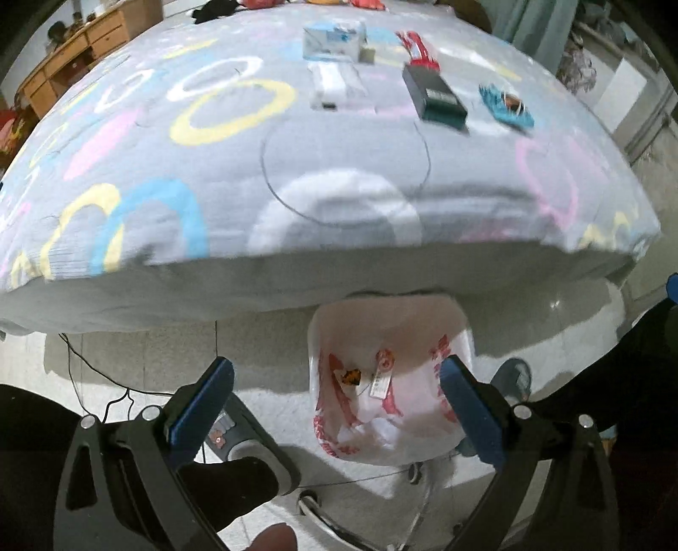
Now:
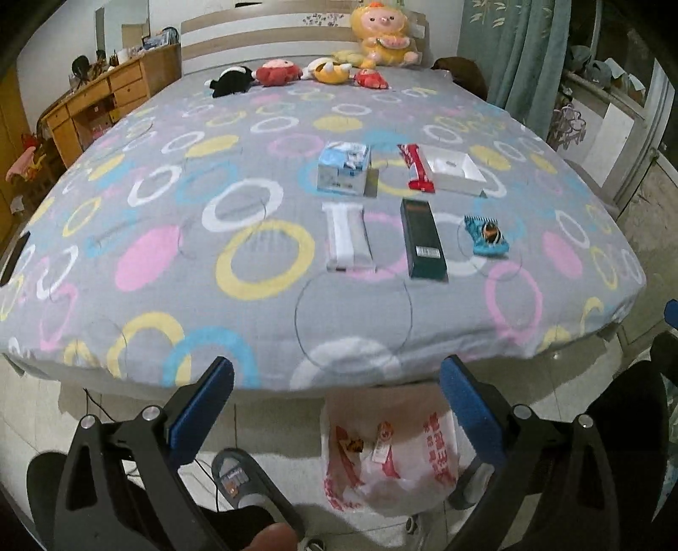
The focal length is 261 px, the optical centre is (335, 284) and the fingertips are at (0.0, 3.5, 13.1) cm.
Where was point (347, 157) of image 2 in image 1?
[338, 25]
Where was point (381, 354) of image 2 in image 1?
[390, 197]
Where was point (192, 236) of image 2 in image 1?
[152, 110]
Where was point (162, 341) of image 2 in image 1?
[96, 216]
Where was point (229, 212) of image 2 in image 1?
[198, 83]
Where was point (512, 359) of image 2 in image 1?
[552, 251]
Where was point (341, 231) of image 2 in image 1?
[330, 74]
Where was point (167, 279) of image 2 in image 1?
[116, 151]
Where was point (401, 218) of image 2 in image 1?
[404, 77]
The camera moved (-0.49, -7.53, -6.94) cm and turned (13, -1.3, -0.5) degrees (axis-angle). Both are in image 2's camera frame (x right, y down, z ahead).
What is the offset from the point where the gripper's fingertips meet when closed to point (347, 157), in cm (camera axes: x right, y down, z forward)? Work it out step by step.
Match in image 1: (338, 25)
Lens distortion: too large to triangulate
Estimated depth ≈ 31.0 cm
Right of the camera ≈ 1.5 cm
Down from the camera ≈ -16.5 cm
Offset = (right, down, depth) − fingertips = (1.5, -16.5, 31.0) − (0.0, 3.5, 13.1) = (1.5, -20.0, 17.9) cm
Between the fingers? no
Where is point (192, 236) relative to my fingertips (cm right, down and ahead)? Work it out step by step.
Match in image 1: (152, 110)
Lens distortion: too large to triangulate
Estimated depth ≈ 27.4 cm
Right of the camera ≈ -17.2 cm
Down from the camera ≈ -5.8 cm
Offset = (right, down, depth) − fingertips = (-17.2, -5.8, 27.4) − (0.0, 3.5, 13.1) = (-17.2, -9.3, 14.3) cm
Between the fingers? no
